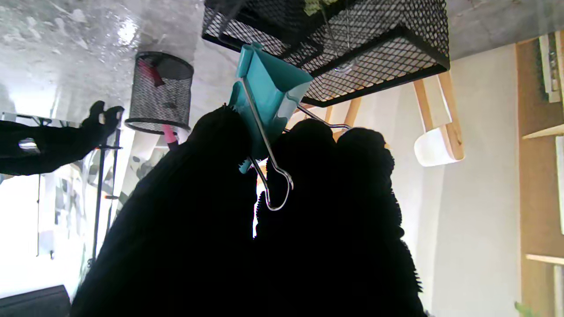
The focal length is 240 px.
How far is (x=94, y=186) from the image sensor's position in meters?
1.341

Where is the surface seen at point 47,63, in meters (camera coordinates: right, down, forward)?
(-0.358, -0.154, 0.371)

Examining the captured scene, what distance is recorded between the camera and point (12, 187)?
2257mm

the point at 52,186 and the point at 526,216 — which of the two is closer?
the point at 526,216

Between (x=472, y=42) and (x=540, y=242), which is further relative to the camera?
(x=472, y=42)

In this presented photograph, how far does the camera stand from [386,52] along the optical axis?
12.6cm

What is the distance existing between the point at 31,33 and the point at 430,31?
427 mm

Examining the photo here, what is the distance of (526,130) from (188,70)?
0.410 meters

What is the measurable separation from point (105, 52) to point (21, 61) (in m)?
0.171

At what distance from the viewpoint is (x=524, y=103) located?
0.787ft

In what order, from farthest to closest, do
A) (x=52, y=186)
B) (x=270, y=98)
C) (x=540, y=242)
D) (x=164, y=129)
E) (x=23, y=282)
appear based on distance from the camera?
(x=52, y=186), (x=23, y=282), (x=164, y=129), (x=540, y=242), (x=270, y=98)

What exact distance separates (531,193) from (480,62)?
16.2cm

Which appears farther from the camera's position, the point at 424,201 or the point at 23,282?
the point at 23,282

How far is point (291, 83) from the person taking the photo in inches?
3.24

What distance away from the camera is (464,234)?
0.791 feet

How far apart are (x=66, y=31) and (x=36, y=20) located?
2.7 centimetres

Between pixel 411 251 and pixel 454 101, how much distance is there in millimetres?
187

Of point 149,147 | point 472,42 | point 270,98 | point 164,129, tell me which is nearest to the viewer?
point 270,98

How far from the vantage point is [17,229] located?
2.194 meters

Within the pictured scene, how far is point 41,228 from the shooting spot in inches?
91.33

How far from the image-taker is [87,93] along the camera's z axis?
501 mm

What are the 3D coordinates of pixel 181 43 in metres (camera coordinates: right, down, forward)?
(-0.118, -0.148, 0.300)

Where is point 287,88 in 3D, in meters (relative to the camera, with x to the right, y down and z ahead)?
(0.004, -0.025, 0.081)
